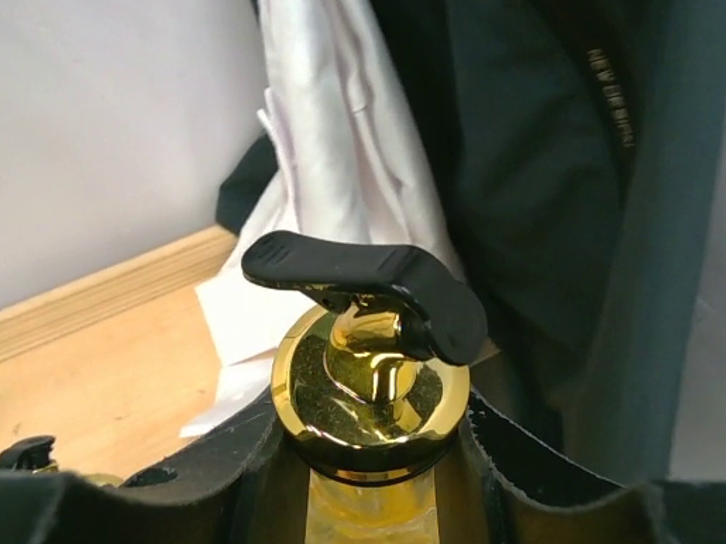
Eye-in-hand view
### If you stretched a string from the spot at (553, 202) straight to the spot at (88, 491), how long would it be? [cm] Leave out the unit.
20.7

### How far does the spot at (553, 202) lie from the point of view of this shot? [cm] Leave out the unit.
21.5

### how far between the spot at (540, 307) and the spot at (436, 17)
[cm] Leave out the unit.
16.7

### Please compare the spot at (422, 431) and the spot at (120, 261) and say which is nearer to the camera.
spot at (422, 431)

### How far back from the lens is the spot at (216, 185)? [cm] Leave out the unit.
56.2

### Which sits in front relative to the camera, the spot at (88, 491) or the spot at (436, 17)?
spot at (88, 491)

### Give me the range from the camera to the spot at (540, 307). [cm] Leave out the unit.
29.5

